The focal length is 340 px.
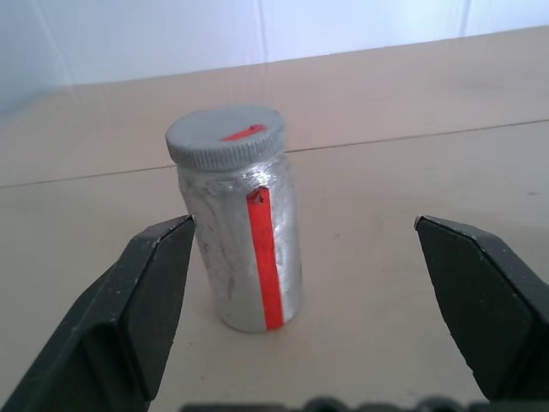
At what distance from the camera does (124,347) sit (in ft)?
0.20

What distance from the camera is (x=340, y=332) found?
17.0 cm

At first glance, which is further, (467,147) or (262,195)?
(467,147)

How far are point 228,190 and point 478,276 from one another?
0.09 metres

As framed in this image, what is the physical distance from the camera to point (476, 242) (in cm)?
7.5

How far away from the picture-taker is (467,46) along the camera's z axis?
626mm

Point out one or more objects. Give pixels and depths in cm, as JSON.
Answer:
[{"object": "jar", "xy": [244, 250], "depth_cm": 14.9}]

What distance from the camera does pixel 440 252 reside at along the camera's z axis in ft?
0.29

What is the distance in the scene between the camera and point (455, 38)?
676 millimetres

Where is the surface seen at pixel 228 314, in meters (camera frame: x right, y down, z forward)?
(-0.024, 0.056, 0.175)

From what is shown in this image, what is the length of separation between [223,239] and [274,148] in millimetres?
45

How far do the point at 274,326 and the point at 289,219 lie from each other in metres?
0.06

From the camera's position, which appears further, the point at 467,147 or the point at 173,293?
the point at 467,147

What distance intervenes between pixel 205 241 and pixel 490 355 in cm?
11.5

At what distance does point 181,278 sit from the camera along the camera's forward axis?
0.295 ft

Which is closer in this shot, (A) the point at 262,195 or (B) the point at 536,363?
(B) the point at 536,363

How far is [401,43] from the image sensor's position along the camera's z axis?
0.68m

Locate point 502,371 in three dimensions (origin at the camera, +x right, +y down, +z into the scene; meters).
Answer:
(0.045, 0.033, 0.066)
